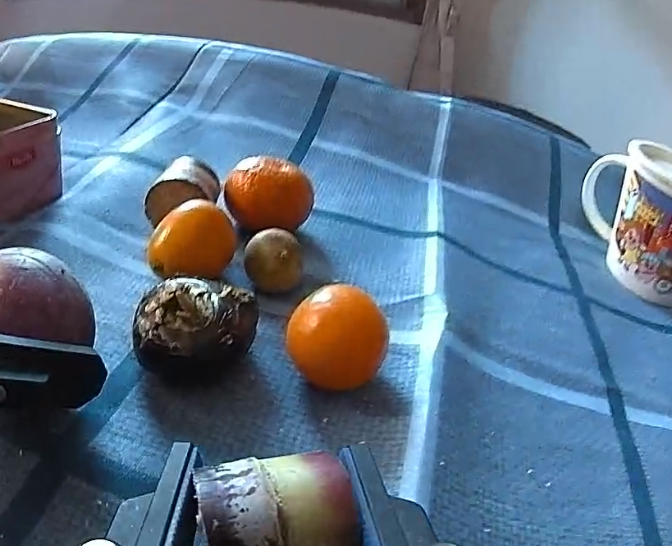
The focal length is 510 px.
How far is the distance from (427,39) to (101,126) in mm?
2216

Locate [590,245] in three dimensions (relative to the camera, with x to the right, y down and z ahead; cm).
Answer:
(20.7, -2.7, 37.2)

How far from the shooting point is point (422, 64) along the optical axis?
2.281m

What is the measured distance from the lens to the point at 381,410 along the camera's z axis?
0.171 m

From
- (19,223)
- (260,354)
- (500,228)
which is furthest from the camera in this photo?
(500,228)

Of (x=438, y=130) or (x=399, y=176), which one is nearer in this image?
(x=399, y=176)

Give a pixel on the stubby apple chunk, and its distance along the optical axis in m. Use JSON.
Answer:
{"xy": [281, 529], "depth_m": 0.082}

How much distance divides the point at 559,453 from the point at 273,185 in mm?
179

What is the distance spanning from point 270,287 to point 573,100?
94.48 inches

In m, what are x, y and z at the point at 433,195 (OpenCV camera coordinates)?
(0.071, -0.056, 0.356)

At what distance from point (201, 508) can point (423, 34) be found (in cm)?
249.0

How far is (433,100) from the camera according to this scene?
1.401ft

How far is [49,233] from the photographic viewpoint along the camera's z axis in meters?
0.214

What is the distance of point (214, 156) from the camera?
0.336 m

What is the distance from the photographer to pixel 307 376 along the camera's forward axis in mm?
170

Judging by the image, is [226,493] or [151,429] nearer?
[226,493]

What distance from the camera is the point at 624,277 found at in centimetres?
33.0

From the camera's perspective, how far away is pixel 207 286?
16.8 cm
